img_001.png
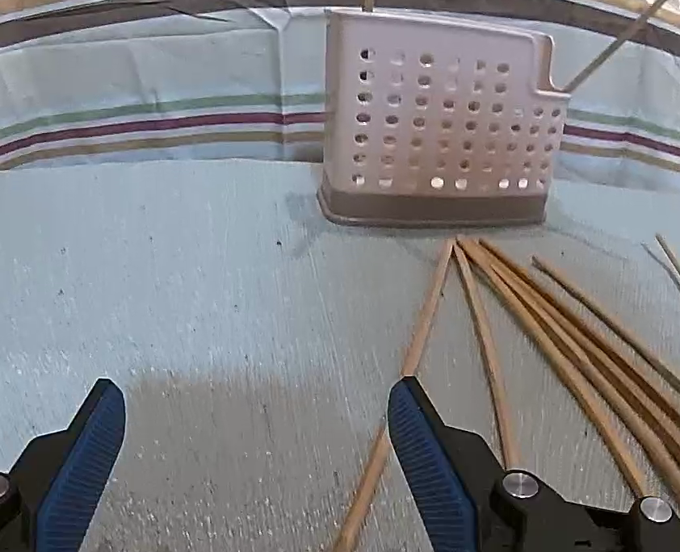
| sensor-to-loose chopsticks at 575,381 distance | 8.8 inches |
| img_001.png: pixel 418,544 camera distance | 6.1 inches |
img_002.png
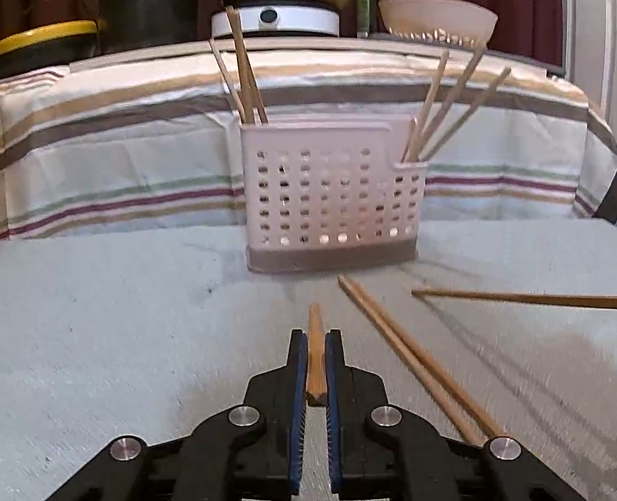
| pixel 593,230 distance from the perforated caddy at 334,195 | 17.7 inches |
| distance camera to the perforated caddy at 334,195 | 14.2 inches |
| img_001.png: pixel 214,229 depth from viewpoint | 13.0 inches |
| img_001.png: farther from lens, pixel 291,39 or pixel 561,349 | pixel 291,39 |
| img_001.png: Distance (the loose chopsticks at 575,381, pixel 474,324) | 2.6 inches |
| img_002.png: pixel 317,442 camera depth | 8.0 inches |
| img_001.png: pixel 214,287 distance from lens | 10.8 inches |
